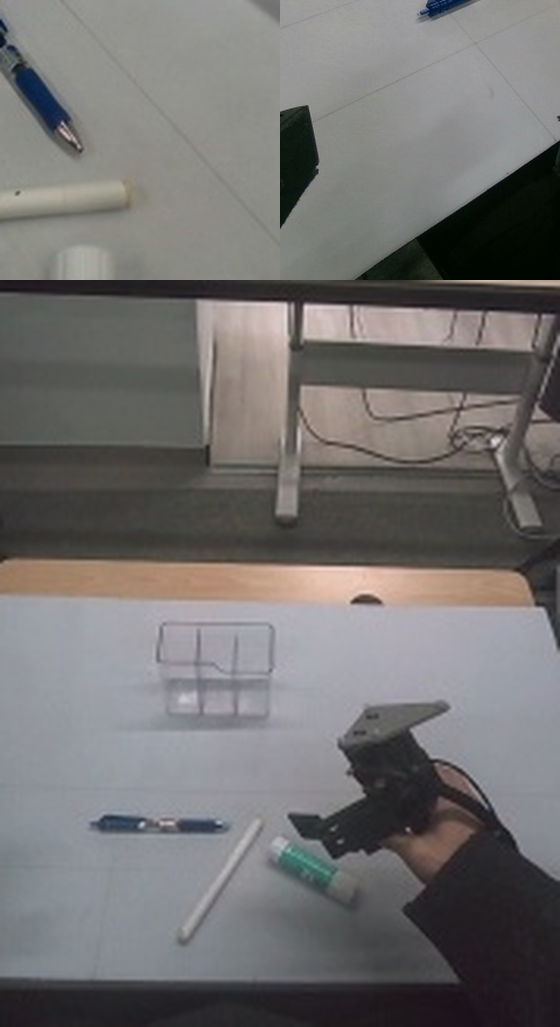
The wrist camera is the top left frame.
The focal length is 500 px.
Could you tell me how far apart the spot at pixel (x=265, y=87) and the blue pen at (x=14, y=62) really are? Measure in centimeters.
approx. 12.5 cm
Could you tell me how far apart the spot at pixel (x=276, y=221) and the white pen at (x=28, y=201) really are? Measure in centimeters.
approx. 10.6 cm
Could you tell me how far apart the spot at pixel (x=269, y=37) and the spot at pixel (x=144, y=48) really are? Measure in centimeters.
approx. 6.6 cm
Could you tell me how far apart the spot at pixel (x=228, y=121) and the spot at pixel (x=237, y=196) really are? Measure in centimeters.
approx. 3.9 cm
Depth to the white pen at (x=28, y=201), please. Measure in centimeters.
approx. 21.0 cm
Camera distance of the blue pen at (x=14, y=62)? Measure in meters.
approx. 0.249 m
